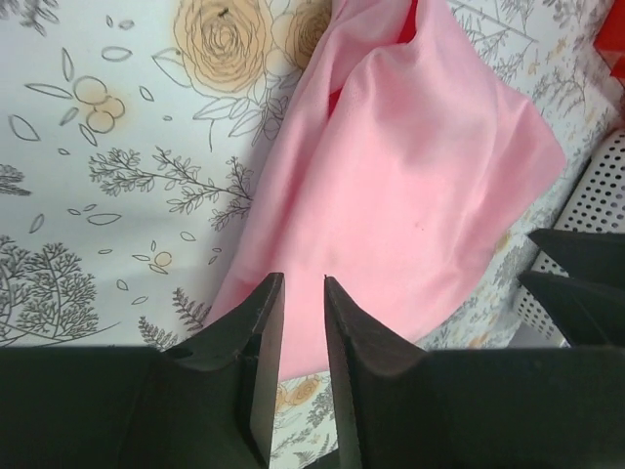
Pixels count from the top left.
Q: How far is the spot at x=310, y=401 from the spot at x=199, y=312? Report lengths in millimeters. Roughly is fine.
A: It's about 167 mm.
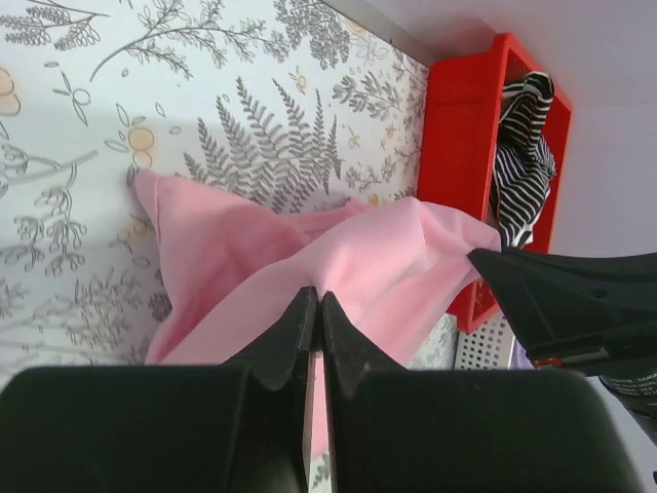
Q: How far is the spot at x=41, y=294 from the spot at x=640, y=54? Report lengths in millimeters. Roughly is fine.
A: It's about 556 mm.
